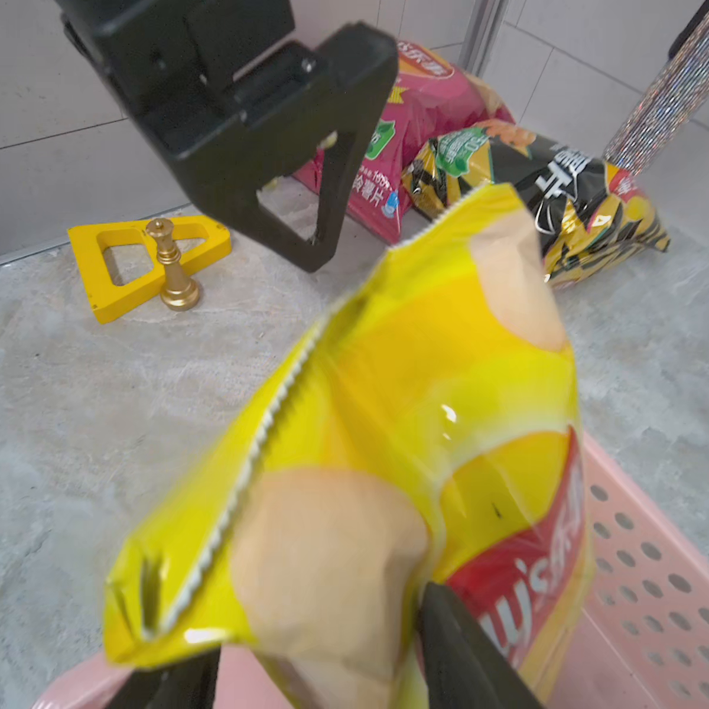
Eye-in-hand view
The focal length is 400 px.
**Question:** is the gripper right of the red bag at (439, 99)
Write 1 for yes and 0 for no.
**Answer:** 0

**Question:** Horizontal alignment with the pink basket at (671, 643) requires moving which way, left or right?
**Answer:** right

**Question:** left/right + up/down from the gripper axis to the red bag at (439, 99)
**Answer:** right 4.0 inches, up 5.3 inches

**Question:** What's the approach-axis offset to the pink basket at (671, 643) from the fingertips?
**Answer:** 2.2 inches

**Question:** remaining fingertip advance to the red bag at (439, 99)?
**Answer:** 14.2 inches

